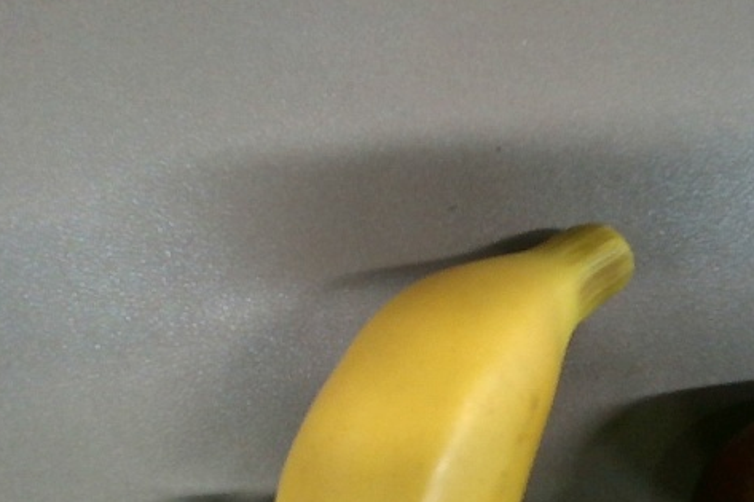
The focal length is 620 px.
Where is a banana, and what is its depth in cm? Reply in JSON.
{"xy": [410, 459], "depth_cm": 9.7}
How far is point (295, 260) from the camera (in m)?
0.139
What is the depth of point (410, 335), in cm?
10.9
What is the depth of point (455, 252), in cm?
14.1
